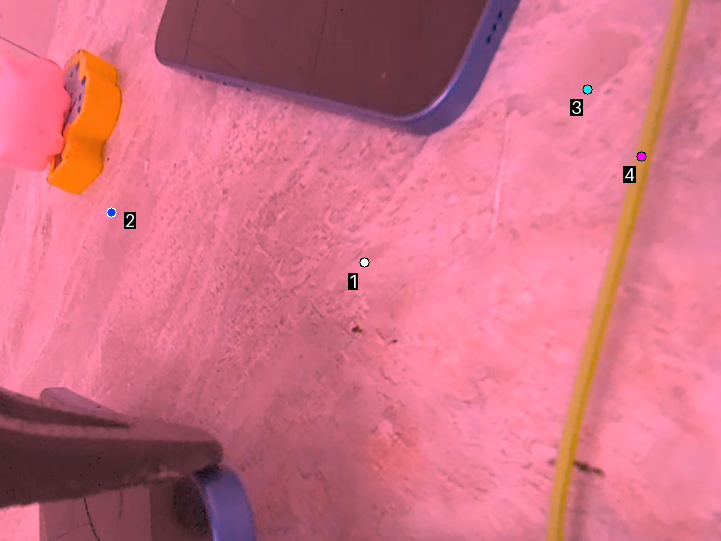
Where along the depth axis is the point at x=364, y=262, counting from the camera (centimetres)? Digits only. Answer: 15.8
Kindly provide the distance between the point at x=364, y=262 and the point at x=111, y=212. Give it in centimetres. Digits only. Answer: 15.0
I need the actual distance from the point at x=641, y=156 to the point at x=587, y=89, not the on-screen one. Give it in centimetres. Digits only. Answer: 2.5
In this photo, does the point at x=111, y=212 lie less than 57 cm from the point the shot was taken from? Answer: yes
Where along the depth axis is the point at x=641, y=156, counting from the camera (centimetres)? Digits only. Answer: 11.2
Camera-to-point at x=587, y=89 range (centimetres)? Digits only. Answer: 13.2
